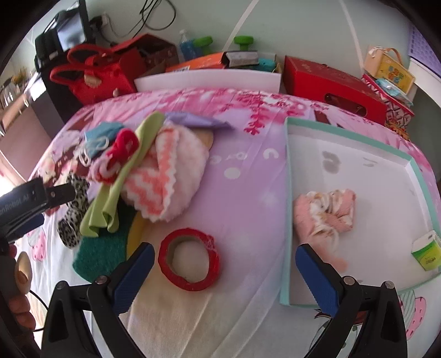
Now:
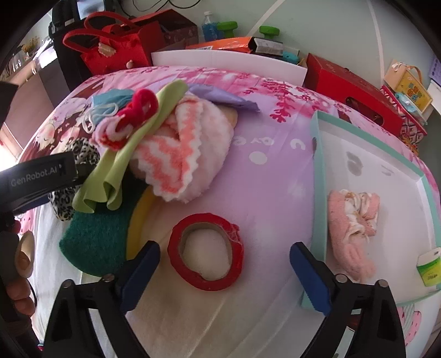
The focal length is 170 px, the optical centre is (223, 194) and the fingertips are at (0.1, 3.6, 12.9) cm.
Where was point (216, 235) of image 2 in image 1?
[197, 245]
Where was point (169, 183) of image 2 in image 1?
[153, 207]
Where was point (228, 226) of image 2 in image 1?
[205, 237]
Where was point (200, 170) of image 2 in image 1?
[178, 193]
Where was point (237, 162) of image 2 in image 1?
[213, 179]
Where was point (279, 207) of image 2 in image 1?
[252, 215]
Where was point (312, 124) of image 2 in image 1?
[284, 132]
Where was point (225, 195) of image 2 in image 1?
[203, 210]
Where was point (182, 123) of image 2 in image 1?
[160, 154]
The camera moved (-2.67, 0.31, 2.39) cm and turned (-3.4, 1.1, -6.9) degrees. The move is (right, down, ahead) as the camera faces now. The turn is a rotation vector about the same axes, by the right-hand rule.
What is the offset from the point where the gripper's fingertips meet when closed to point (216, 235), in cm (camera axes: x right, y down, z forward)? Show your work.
Same point in image 1: (197, 245)
Lens distortion: too large to triangulate
Depth ≈ 13.2 cm
Right of the camera = (x − centre x) × depth / focal length = (216 − 223) × 13.2 / 170 = -0.5 cm
Down from the camera = (y − centre y) × depth / focal length = (235 − 194) × 13.2 / 170 = 3.2 cm
Offset = (right, down, depth) − fingertips = (-0.5, 3.2, 13.2) − (0.1, 3.6, 12.9) = (-0.6, -0.4, 0.3) cm
Is that point where the fingertips would close? yes
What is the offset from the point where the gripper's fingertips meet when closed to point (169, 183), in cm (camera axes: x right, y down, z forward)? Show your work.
Same point in image 1: (153, 207)
Lens distortion: too large to triangulate
Depth ≈ 11.3 cm
Right of the camera ≈ -3.8 cm
Down from the camera ≈ -0.8 cm
Offset = (right, down, depth) − fingertips = (-3.8, -0.8, 11.3) − (0.1, 3.6, 12.9) = (-3.9, -4.4, -1.6) cm
Is that point where the fingertips would close? no
